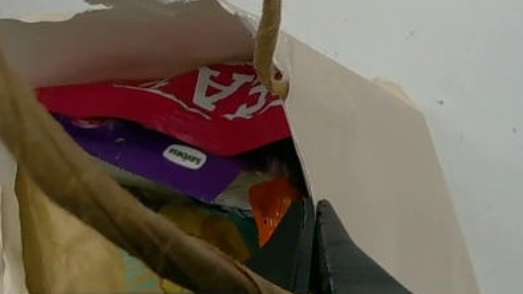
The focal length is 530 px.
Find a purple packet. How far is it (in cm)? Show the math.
Pixel: (139, 150)
Endpoints: (138, 175), (153, 131)
Apparent size = sqrt((153 - 138)^2 + (175 - 131)^2) = 46 px
True size ≈ 2.1 cm
Distance = focal length * true size / apparent size = 530 * 2.1 / 46 = 24.2 cm
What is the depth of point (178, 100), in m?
0.230
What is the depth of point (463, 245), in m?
0.460
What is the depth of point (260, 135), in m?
0.230
